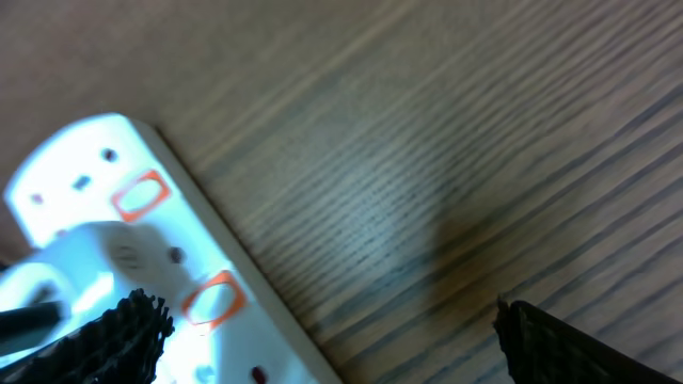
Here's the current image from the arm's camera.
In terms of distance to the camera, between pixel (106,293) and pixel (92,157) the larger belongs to pixel (92,157).
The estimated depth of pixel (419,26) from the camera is 14.9 centimetres.
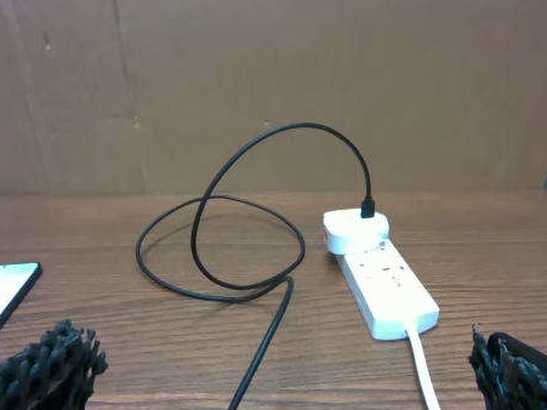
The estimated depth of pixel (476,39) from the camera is 53.8 centimetres.
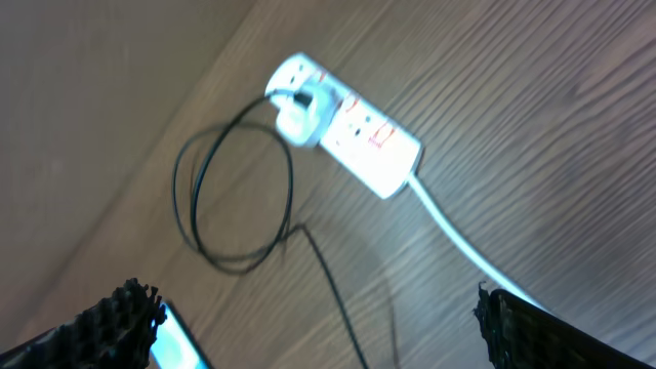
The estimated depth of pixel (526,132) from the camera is 31.4 centimetres.
